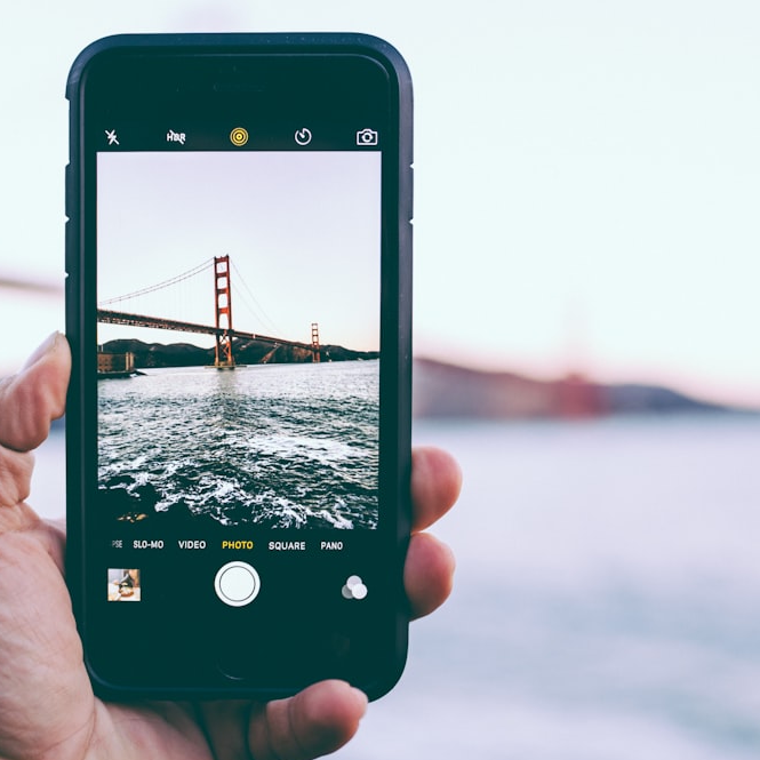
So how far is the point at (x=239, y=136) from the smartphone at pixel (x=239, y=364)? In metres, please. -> Around 0.050 metres, point to point.
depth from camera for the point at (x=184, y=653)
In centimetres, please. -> The depth is 27.5 centimetres.
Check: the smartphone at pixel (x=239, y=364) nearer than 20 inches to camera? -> Yes
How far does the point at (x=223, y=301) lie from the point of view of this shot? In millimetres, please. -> The point at (x=223, y=301) sits about 269 millimetres away.
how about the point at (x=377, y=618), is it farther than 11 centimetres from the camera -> Yes
